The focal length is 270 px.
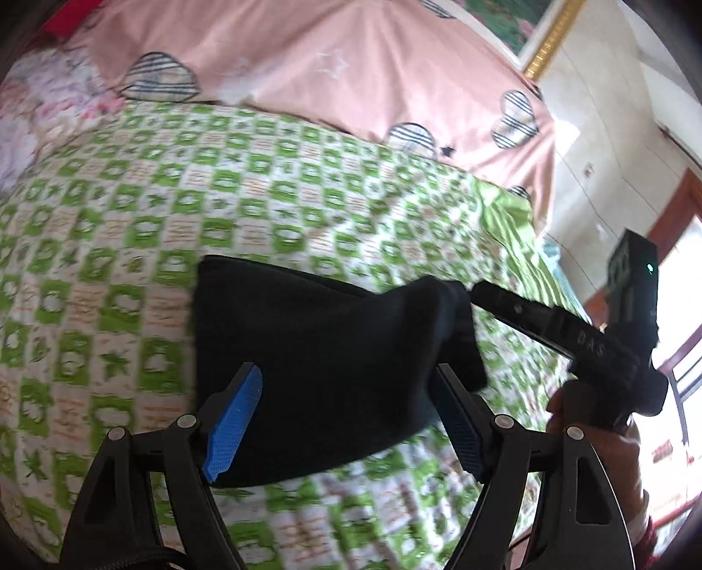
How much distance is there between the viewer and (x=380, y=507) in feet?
0.511

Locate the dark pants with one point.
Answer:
(316, 351)

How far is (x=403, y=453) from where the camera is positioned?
19.7 cm

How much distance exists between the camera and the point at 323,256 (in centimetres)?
30.6

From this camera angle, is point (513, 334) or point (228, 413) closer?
point (228, 413)

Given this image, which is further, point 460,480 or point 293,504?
point 460,480

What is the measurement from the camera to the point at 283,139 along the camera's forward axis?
387 mm

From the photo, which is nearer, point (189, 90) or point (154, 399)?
point (154, 399)

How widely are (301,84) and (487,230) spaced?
518mm

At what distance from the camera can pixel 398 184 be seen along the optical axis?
49.6cm

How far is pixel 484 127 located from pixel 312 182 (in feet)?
1.718

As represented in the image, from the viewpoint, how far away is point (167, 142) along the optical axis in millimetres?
285

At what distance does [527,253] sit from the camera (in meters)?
0.646

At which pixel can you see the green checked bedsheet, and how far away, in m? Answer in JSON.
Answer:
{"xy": [272, 184], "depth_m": 0.346}

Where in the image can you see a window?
(676,351)

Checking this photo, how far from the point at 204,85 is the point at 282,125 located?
0.544 feet

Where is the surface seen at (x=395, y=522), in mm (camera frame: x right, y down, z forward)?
(36, 186, 150)

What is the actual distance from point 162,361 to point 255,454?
0.097 metres

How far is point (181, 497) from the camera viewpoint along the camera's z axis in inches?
1.50

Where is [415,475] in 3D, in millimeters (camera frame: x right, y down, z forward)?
(57, 162, 186)
